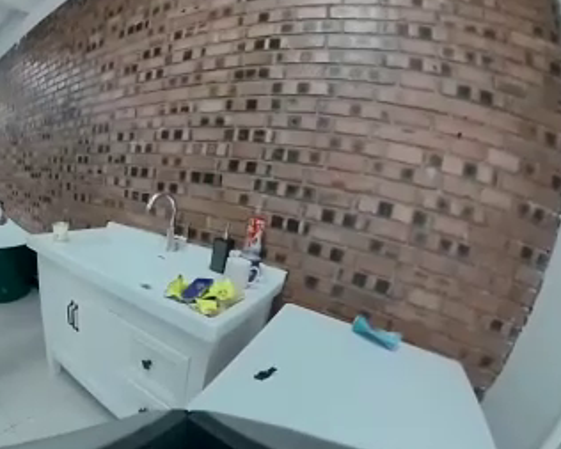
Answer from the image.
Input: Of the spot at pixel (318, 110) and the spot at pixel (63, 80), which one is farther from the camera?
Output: The spot at pixel (63, 80).
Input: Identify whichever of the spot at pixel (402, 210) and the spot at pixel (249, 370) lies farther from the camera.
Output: The spot at pixel (402, 210).
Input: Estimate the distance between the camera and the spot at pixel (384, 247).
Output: 900 mm.
